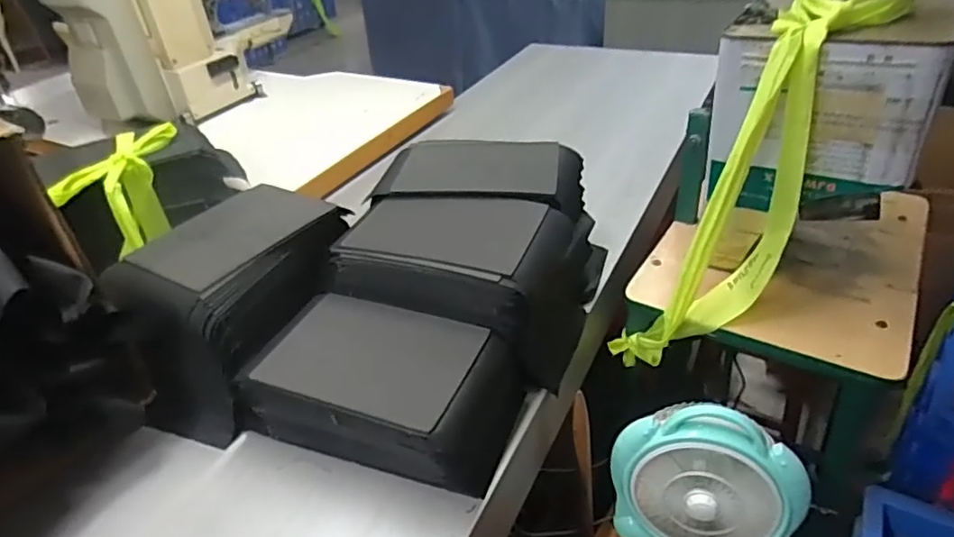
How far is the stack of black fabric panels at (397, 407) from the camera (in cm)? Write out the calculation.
Opposite edges: (246, 365), (508, 440)
True size ≈ 30.8 cm
Size in pixels = √((508 − 246)² + (440 − 365)²) = 273 px
Focal length ≈ 600 px
Depth = focal length × true size ÷ size in pixels = 600 × 30.8 ÷ 273 = 67.7 cm
